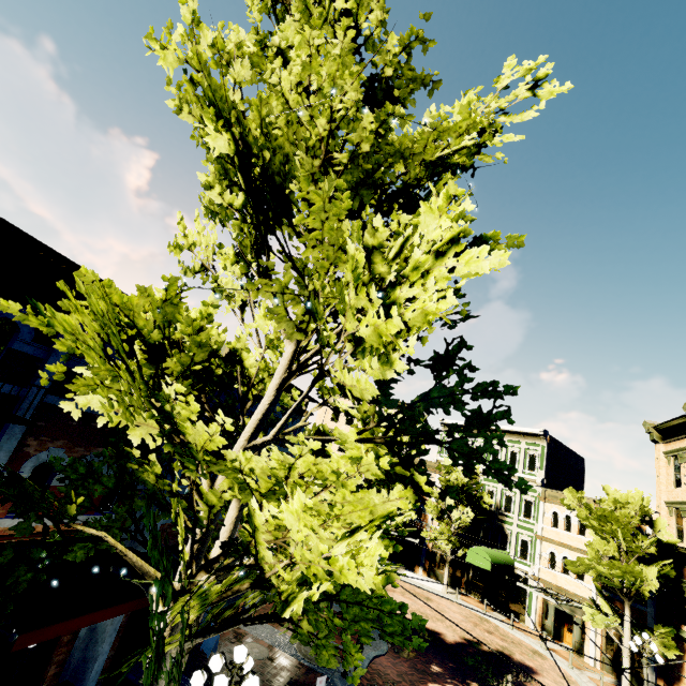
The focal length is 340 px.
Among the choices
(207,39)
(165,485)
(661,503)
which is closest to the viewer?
(165,485)

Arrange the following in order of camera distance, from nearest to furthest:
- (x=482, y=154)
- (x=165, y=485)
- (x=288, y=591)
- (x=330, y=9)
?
(x=288, y=591), (x=165, y=485), (x=330, y=9), (x=482, y=154)

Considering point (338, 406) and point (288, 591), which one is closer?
point (288, 591)

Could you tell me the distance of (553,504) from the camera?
26.8 meters

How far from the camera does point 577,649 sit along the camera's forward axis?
22312 mm

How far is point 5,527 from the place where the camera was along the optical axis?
7027 millimetres

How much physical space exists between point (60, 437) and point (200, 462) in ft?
19.0

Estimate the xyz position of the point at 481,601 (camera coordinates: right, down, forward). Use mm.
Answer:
(11236, 20954, 27766)

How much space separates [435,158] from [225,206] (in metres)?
5.00

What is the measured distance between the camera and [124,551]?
4.65m

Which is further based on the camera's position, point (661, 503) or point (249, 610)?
point (661, 503)

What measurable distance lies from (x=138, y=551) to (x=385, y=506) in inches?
353

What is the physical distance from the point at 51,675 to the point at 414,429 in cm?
1105

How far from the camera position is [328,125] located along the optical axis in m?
5.89

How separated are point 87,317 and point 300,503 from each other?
10.6 ft

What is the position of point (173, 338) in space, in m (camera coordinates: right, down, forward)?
(-3.21, -0.09, 6.48)

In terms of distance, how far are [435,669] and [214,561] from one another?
16740 millimetres

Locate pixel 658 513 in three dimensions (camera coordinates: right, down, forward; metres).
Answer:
(19.64, 10.64, 21.34)

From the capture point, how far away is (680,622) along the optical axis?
1867cm

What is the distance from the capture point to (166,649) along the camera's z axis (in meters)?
4.84

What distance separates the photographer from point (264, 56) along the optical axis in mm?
6176

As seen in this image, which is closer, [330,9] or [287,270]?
[287,270]

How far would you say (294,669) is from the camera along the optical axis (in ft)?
40.2
